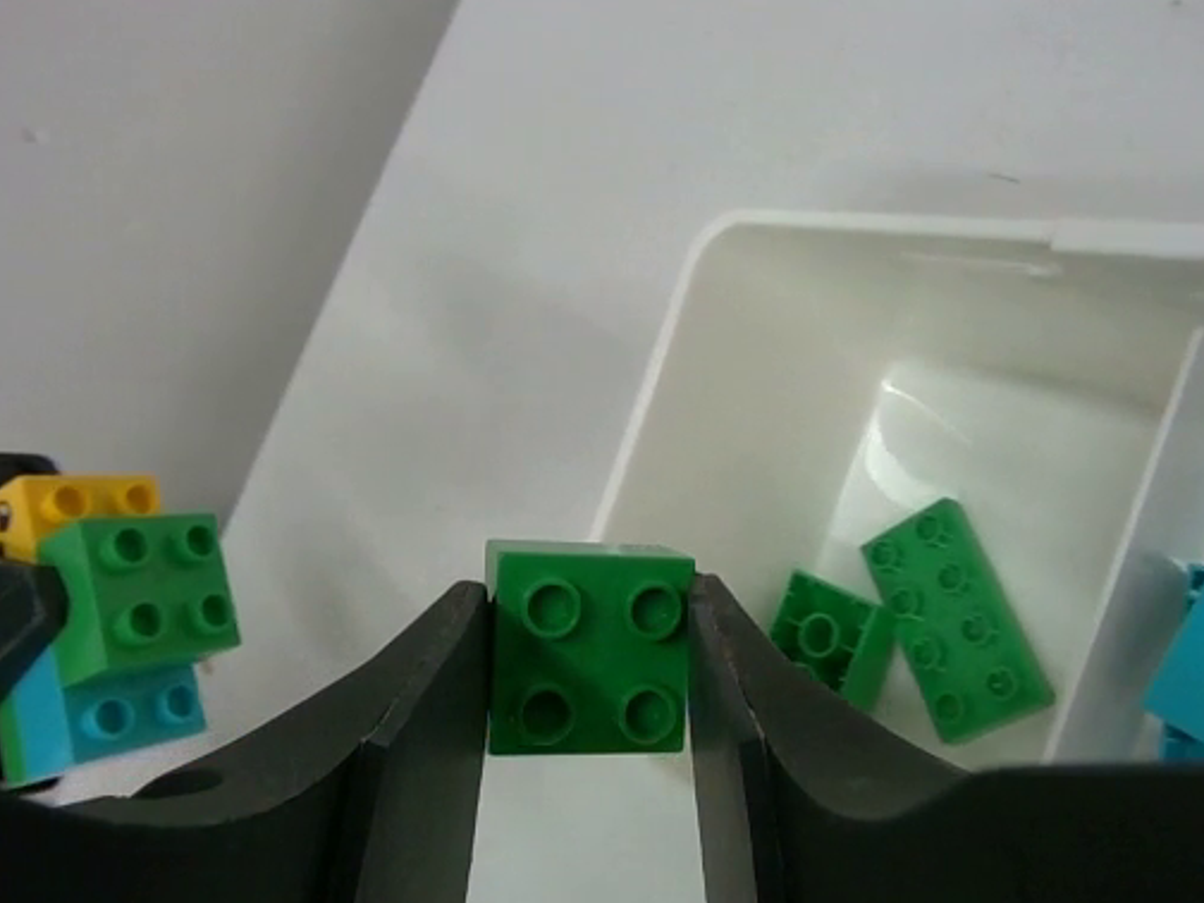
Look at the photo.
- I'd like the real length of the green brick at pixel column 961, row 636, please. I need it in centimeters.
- 6.3 cm
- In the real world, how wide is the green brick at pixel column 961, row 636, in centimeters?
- 3.1 cm
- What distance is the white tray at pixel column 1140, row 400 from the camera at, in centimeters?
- 25.1 cm
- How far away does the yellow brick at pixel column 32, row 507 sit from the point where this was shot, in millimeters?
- 203 mm
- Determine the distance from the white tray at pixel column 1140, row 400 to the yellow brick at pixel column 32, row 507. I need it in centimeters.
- 27.2 cm
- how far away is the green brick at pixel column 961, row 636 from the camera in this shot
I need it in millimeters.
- 261 mm
